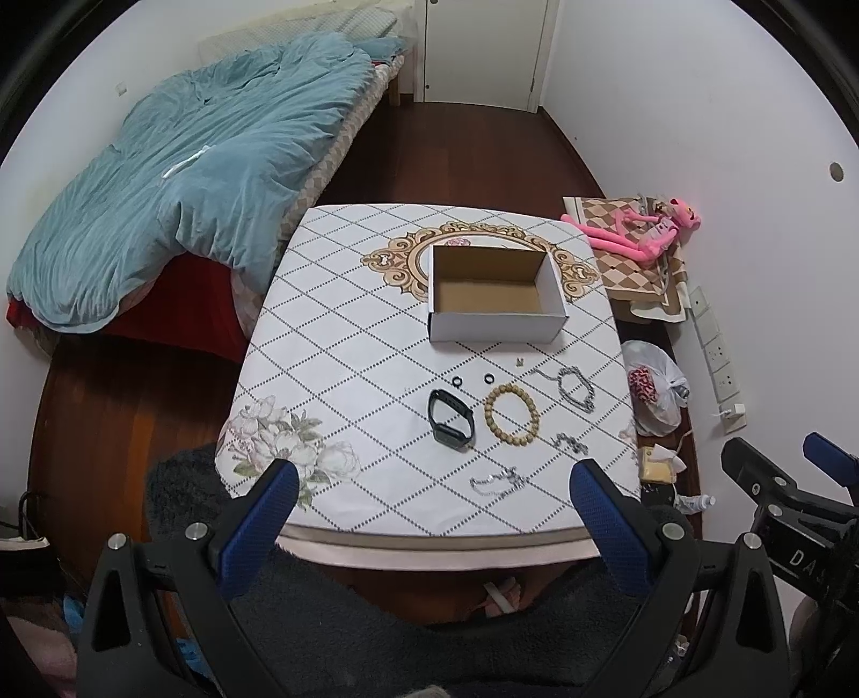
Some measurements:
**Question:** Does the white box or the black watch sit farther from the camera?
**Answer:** The white box is more distant.

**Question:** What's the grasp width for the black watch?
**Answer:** Probably around 0.054m.

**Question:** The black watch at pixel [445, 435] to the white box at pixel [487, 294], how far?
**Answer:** I get 0.203m.

